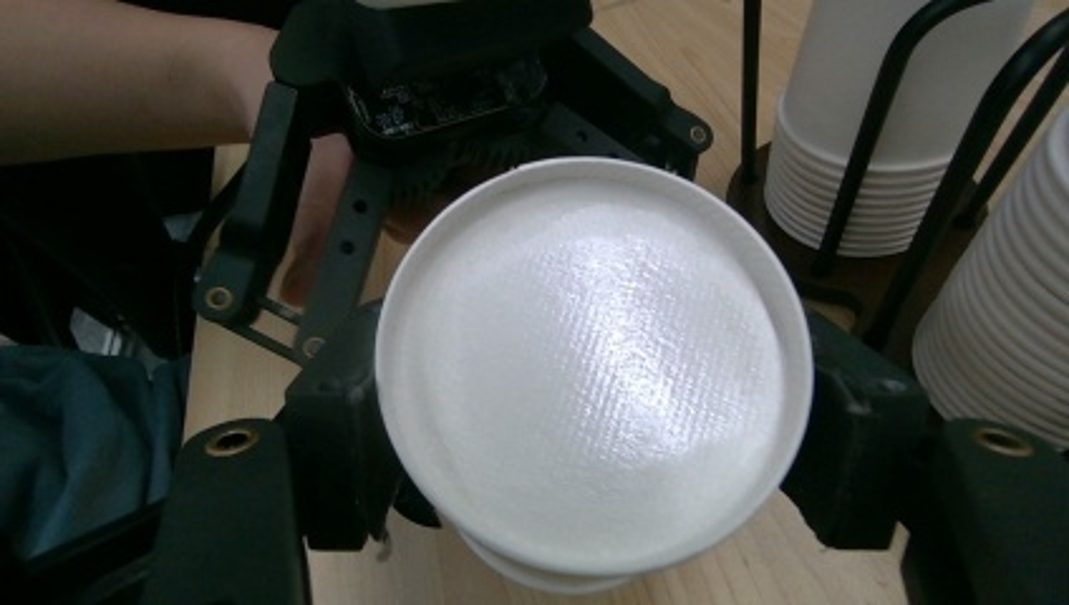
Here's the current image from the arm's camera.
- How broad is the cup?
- About 5.6 cm across.
